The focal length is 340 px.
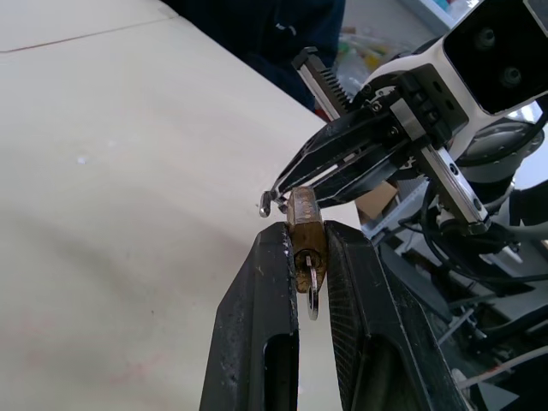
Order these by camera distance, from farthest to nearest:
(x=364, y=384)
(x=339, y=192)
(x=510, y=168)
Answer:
1. (x=510, y=168)
2. (x=339, y=192)
3. (x=364, y=384)

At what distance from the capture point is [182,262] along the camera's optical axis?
220 millimetres

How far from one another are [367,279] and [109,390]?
132mm

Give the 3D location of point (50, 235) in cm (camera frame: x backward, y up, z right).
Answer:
(-17.9, -1.6, -11.9)

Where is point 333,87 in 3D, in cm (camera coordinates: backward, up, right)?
(-16.9, 6.0, 3.0)

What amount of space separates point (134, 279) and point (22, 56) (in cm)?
23.0

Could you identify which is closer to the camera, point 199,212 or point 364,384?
point 364,384

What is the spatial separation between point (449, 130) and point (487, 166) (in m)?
0.13

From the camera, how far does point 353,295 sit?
2.56 inches

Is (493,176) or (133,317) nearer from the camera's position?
(133,317)

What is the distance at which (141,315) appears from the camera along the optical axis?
0.574 ft

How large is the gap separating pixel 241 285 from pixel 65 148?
22.0cm

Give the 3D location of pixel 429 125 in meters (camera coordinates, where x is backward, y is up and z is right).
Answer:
(-0.145, 0.035, 0.067)

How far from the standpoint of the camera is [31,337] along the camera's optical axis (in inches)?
5.45

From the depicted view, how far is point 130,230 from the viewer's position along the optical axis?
214 mm

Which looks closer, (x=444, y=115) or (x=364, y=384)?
(x=364, y=384)

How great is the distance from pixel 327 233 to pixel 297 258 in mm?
11

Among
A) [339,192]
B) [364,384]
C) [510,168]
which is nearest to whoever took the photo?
[364,384]

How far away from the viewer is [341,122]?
0.480ft

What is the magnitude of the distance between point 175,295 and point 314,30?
0.75 meters

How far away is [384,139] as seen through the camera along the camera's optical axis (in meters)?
0.15

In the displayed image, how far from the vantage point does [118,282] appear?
18.1 centimetres

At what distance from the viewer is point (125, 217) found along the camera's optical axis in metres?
0.22
